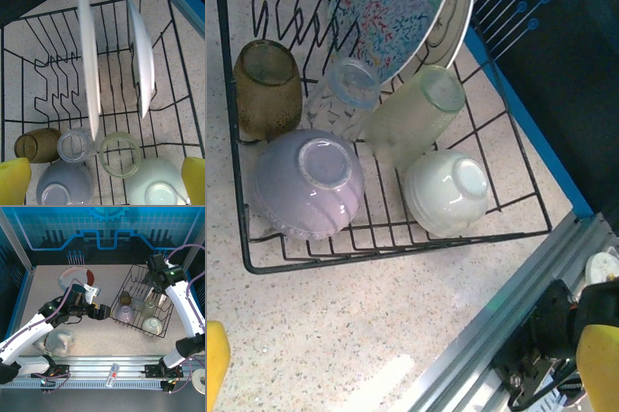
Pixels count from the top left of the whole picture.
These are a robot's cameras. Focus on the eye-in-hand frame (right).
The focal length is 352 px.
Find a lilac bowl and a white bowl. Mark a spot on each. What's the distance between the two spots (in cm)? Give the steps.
Lilac bowl: pixel (308, 183), depth ≈ 30.9 cm
White bowl: pixel (447, 189), depth ≈ 39.9 cm
Gap across the image ≈ 13.5 cm
Depth gap = 39.9 - 30.9 = 9.0 cm
Distance = sqrt(gap across the image^2 + depth gap^2) = sqrt(13.5^2 + 9.0^2) = 16.2 cm
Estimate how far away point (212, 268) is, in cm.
32.9
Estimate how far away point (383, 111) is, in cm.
38.8
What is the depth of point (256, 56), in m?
0.308
